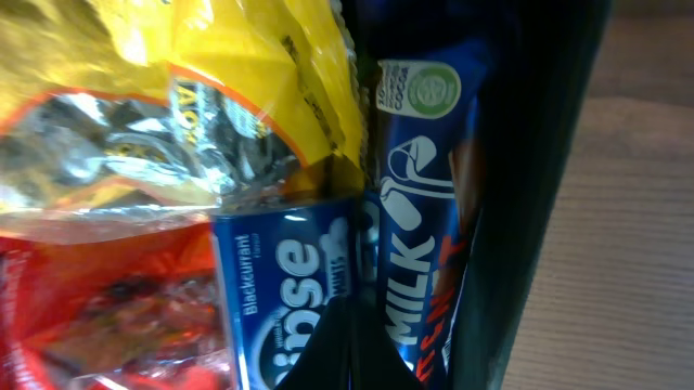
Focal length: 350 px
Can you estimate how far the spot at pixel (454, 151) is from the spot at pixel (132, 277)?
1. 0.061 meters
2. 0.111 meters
2
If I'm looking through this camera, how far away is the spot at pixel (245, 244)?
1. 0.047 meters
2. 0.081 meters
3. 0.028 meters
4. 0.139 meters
2
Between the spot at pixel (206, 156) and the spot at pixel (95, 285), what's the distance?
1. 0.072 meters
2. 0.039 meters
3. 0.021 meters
1
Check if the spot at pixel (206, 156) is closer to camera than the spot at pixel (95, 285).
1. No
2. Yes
2
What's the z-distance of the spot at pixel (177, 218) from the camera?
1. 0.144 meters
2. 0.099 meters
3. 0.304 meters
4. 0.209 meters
2
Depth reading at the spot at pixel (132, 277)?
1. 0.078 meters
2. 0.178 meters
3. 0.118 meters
3
